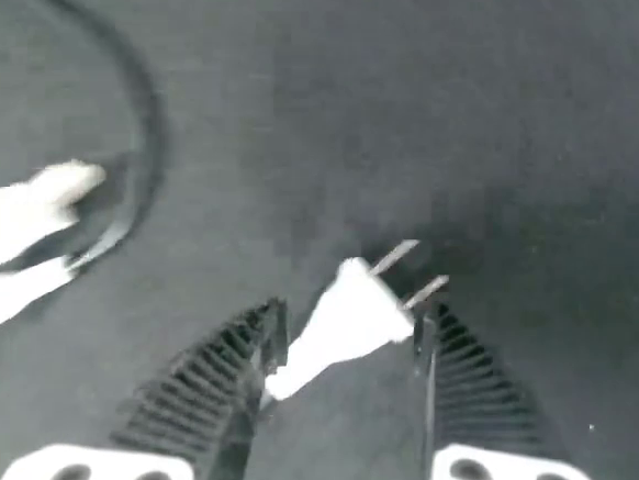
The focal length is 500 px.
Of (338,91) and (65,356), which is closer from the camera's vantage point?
(338,91)

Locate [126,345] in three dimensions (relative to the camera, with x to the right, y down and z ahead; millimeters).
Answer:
(-64, 35, 167)

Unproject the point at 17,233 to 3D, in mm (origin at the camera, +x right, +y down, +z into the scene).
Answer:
(-102, -2, 169)

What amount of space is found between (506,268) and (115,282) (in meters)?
0.122

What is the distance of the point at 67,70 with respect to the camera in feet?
0.513

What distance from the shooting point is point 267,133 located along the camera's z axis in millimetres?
150

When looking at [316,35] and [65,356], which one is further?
[65,356]

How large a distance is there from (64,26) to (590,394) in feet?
0.636

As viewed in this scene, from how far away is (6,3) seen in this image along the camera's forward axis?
0.155 metres

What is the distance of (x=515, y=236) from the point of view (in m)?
0.143

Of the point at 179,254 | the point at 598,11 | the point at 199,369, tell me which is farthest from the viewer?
the point at 179,254

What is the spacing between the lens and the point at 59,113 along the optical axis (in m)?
0.159

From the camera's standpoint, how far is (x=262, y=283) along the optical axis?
0.157 m

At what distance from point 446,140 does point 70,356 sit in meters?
0.142

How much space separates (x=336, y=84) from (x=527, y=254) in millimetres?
73

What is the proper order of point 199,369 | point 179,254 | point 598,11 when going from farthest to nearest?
point 179,254
point 598,11
point 199,369

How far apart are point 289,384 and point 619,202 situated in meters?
0.110

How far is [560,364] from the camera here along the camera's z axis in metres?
0.147

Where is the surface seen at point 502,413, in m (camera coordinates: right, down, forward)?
(0.031, 0.029, 0.085)

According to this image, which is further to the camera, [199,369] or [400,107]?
[400,107]

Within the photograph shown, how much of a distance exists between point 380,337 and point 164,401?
7.8cm

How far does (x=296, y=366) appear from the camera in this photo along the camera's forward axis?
0.518 ft

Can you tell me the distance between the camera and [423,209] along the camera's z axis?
0.479 ft
